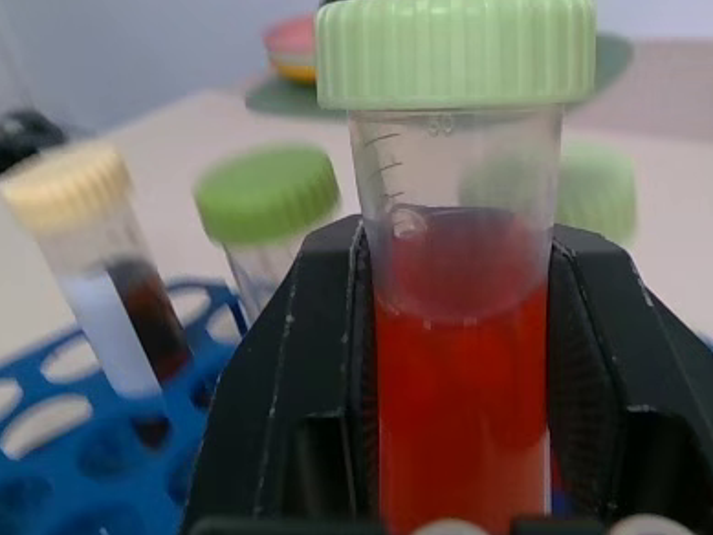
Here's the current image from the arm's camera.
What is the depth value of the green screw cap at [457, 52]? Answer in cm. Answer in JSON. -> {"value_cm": 6.9}
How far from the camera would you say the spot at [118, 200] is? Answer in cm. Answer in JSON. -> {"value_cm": 20.5}
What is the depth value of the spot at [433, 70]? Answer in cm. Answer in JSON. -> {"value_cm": 7.0}
